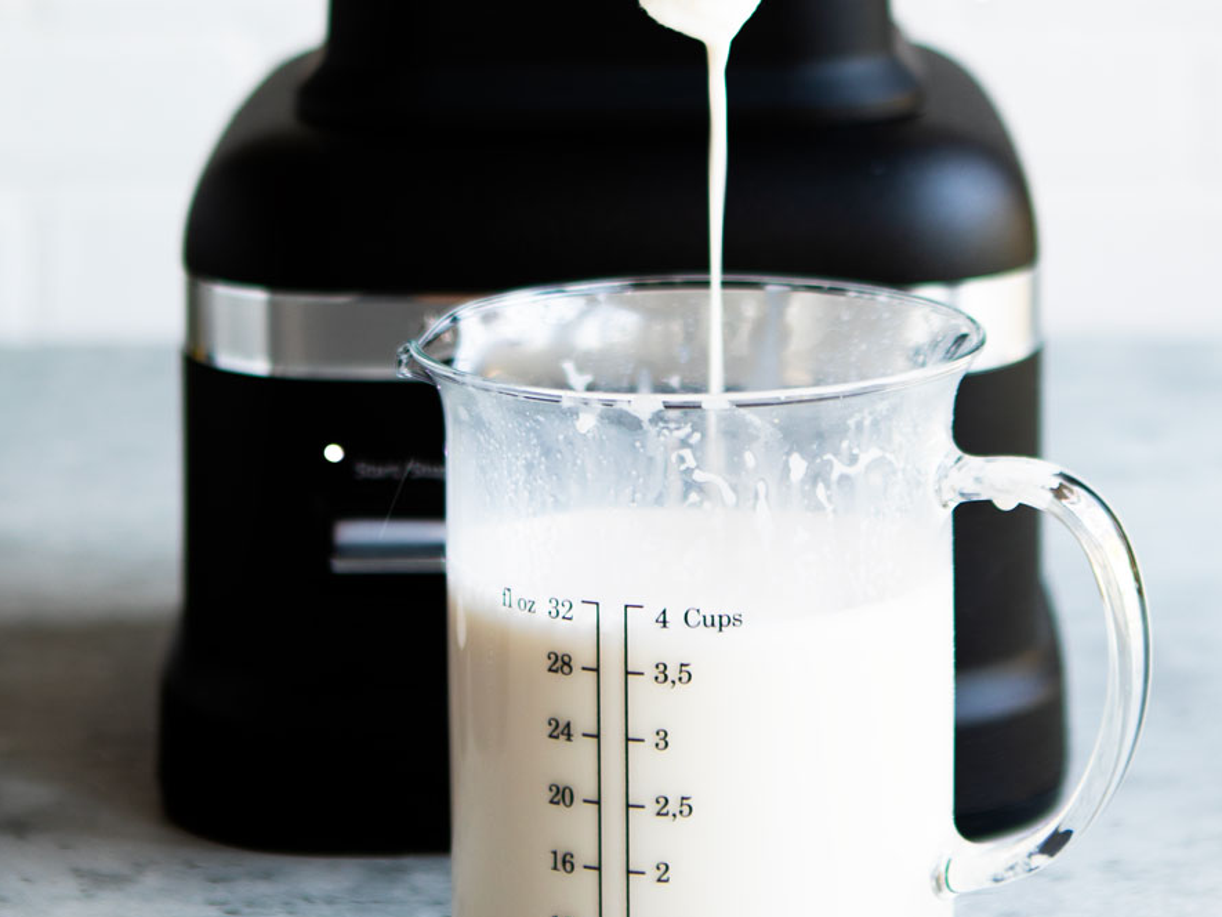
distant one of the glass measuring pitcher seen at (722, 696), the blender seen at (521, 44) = blender
